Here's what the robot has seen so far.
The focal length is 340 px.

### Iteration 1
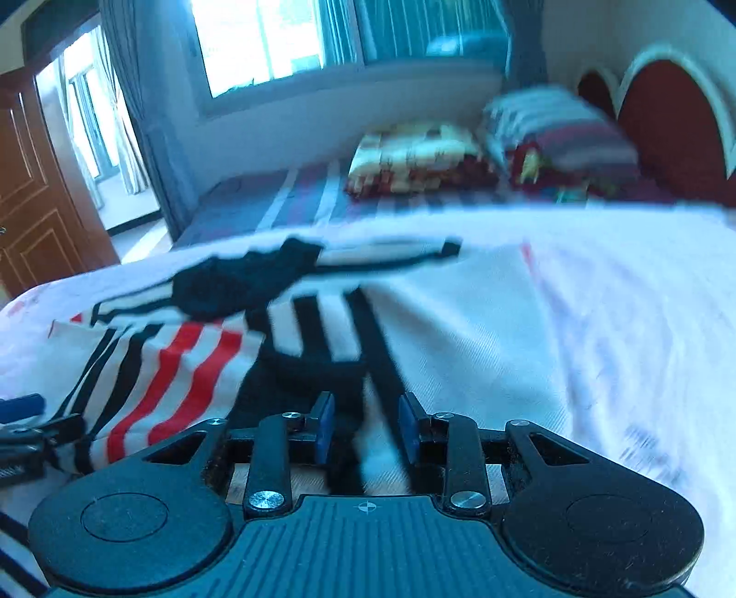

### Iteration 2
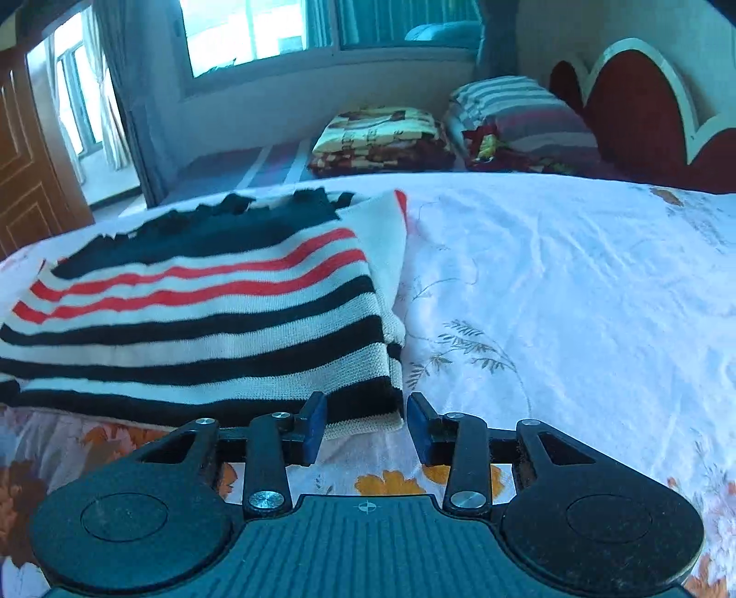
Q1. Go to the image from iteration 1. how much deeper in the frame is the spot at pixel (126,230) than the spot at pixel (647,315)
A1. 100.9 inches

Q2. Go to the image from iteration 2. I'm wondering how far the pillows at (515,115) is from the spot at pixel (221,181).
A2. 45.9 inches

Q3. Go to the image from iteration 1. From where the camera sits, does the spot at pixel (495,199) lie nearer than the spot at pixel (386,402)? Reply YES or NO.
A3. NO

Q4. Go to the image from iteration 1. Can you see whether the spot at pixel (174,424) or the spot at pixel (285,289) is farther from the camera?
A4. The spot at pixel (285,289)

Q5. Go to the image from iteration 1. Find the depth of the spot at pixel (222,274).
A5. 11.9 inches

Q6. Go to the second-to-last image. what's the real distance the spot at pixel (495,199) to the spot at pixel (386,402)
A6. 37.7 inches

